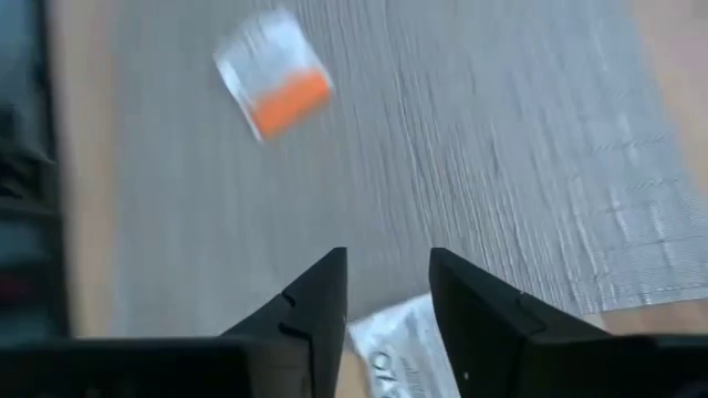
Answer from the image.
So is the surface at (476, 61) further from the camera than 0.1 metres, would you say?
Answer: yes
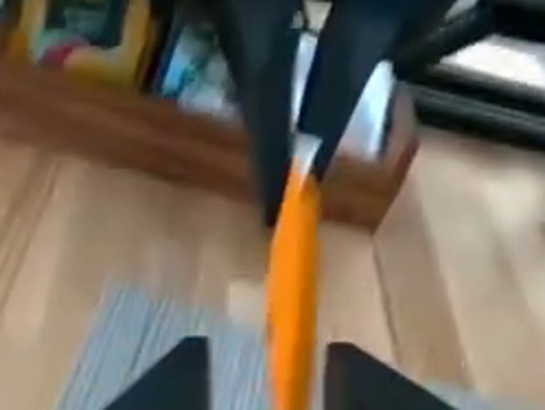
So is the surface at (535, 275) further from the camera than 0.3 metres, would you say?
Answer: yes
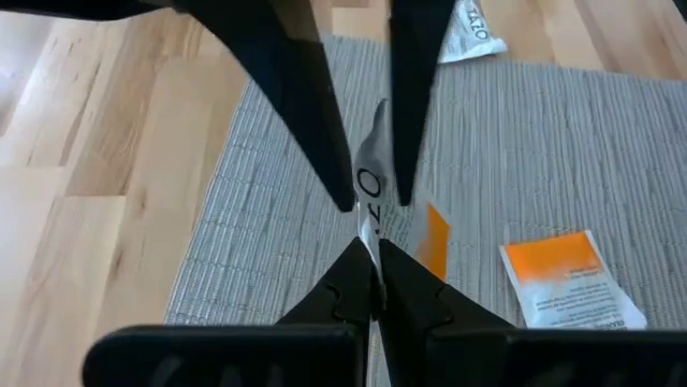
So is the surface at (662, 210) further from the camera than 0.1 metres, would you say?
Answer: yes
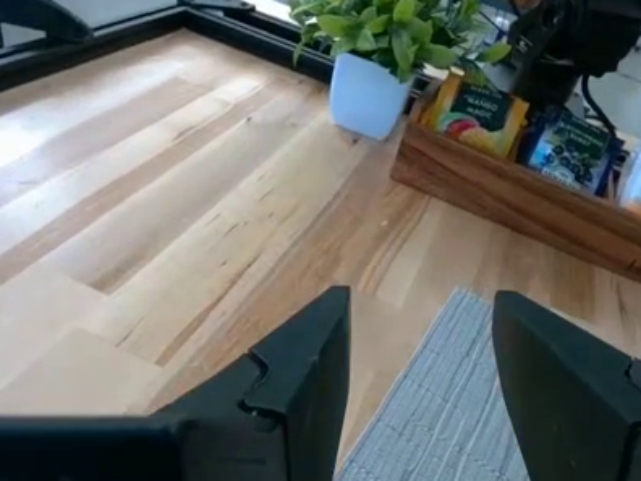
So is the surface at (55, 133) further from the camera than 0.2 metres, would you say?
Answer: yes
